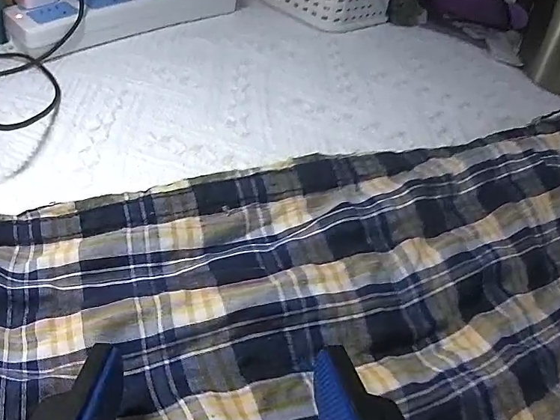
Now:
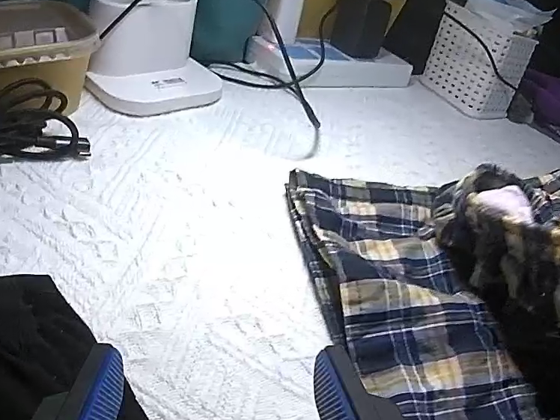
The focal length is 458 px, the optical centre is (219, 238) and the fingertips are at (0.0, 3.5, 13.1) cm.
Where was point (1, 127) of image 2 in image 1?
out of view
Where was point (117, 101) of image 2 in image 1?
out of view
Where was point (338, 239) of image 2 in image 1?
out of view
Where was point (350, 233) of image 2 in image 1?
[23, 310]
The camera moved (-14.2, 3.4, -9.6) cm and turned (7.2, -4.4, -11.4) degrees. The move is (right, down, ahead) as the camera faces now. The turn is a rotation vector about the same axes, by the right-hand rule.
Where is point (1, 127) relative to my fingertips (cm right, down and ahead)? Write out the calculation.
Same point in image 1: out of view, so can't triangulate
Depth by eye ≈ 24.0 cm
Right of the camera ≈ -12.7 cm
Down from the camera ≈ -6.5 cm
From the fingertips = (right, down, depth) − fingertips = (-12.7, -6.5, 24.0) − (0.0, 3.5, 13.1) = (-12.7, -10.0, 10.9) cm
Between the fingers? no
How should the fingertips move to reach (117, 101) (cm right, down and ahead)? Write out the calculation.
Same point in image 1: out of view, so can't triangulate
Depth by eye ≈ 30.9 cm
Right of the camera ≈ -7.2 cm
Down from the camera ≈ -9.7 cm
From the fingertips = (right, down, depth) − fingertips = (-7.2, -9.7, 30.9) − (0.0, 3.5, 13.1) = (-7.2, -13.2, 17.8) cm
Between the fingers? no
